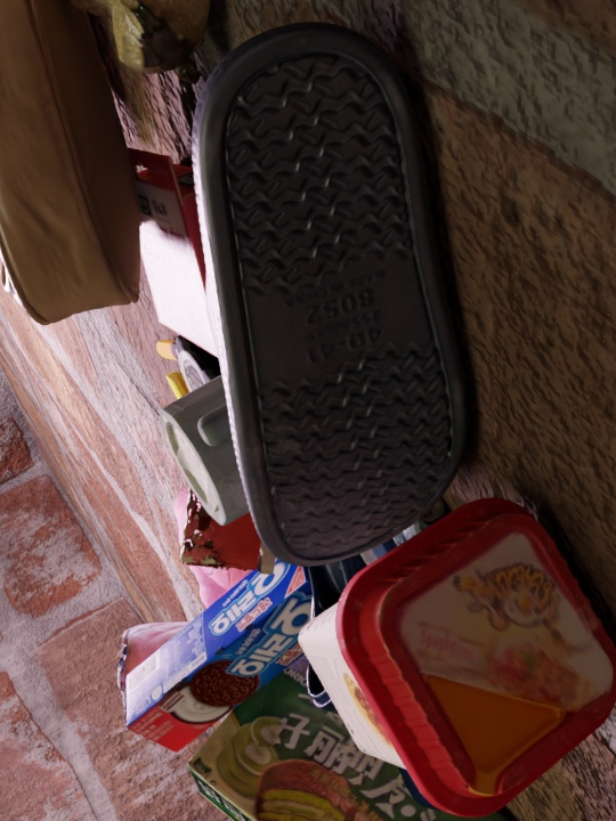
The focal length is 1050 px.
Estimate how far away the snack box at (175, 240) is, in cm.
65.7
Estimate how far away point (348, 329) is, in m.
0.43
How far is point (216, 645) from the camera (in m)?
0.79
